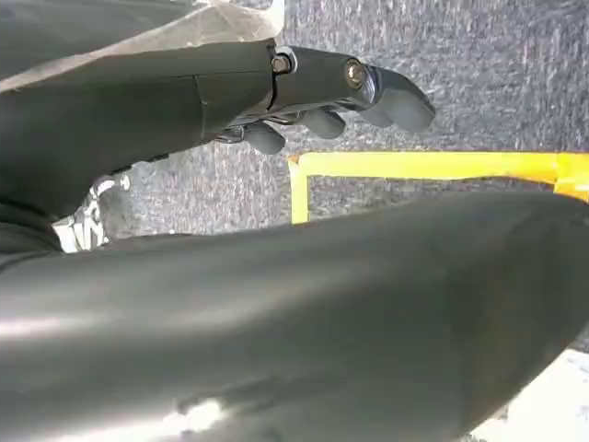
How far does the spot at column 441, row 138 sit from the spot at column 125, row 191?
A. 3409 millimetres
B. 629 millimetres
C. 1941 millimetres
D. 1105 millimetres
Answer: D
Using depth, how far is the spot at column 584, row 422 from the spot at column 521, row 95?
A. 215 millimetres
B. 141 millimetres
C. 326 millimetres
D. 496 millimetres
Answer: D
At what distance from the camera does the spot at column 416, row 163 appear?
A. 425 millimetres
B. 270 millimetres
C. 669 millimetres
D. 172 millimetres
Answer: C
